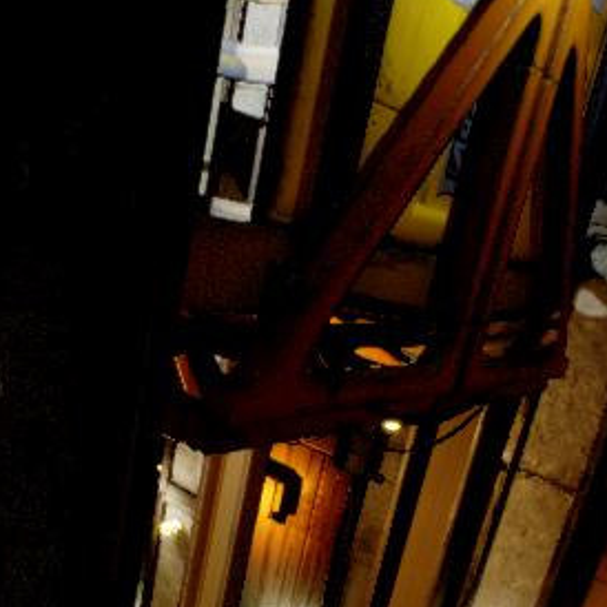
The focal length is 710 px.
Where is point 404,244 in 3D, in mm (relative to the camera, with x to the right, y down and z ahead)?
(336, -171, 2450)

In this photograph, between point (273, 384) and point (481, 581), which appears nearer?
point (273, 384)

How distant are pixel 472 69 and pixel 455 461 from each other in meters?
3.00

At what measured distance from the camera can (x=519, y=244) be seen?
3181 millimetres

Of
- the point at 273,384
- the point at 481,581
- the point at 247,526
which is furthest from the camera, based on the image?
the point at 247,526

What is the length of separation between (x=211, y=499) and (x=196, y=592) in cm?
94

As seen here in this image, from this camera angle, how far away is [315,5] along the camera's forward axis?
1869mm

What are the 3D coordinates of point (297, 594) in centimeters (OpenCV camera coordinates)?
(-7, 382, 870)

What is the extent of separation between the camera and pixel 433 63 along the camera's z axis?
2.32 meters

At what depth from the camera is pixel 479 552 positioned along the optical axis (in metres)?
4.47

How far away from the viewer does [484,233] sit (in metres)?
2.53

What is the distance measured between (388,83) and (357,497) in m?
6.62

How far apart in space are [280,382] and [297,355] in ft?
0.29

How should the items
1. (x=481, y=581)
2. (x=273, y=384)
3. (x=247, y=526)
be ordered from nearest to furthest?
1. (x=273, y=384)
2. (x=481, y=581)
3. (x=247, y=526)

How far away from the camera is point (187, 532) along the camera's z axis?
6278 mm

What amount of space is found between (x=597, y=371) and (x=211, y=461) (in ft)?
10.3

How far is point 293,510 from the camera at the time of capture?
28.9 ft

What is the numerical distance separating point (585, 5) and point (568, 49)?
15 centimetres

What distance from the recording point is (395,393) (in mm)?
2334

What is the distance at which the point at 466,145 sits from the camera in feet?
8.53

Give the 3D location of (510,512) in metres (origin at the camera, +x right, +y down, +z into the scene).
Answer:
(1.34, 1.37, 4.42)
